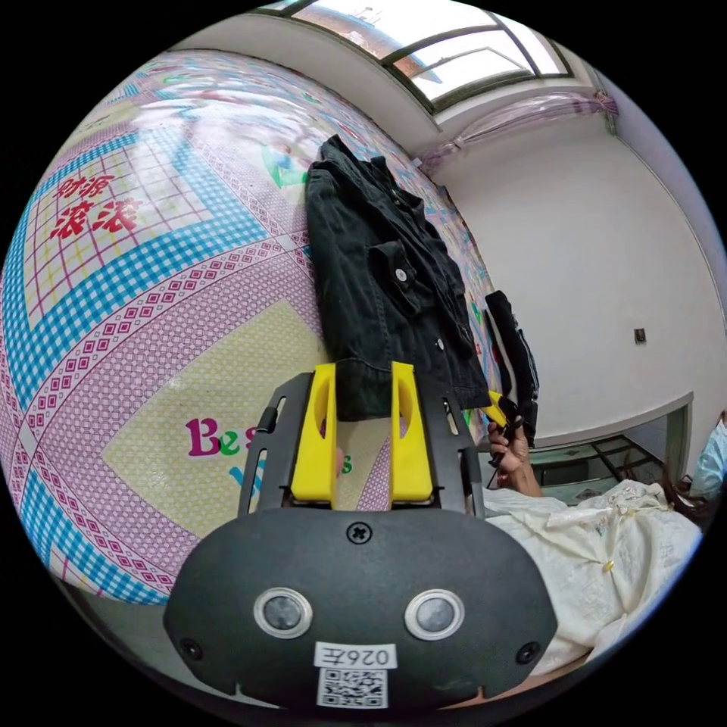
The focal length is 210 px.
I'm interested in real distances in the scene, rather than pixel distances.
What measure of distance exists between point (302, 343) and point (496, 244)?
196.8 cm

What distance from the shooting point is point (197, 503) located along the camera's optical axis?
0.324 ft

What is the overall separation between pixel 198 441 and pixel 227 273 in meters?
0.137

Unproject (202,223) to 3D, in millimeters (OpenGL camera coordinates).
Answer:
(-153, 137, -135)

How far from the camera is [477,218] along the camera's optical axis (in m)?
1.480

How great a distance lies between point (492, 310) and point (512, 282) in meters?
0.798

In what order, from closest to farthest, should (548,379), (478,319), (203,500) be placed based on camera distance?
(203,500) < (478,319) < (548,379)

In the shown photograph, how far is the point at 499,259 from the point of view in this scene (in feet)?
4.653

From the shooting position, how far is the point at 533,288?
1250 mm

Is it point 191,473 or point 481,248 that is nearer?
point 191,473

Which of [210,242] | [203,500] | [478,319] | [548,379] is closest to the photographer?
[203,500]

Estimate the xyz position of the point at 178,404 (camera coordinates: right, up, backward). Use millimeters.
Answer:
(-125, -23, -108)

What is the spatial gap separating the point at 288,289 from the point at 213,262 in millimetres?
76

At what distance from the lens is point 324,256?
204 mm

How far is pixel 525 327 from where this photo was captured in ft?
4.367

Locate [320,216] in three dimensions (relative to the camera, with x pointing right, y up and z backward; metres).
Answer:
(-0.054, 0.183, -0.212)

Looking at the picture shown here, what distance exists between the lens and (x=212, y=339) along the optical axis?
0.441 feet

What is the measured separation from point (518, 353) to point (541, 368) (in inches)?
25.95

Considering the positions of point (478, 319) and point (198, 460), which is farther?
point (478, 319)

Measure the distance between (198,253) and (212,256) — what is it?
14 mm

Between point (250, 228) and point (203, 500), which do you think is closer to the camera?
point (203, 500)

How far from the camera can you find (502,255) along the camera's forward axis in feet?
4.570

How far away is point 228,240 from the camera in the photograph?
15.4 centimetres
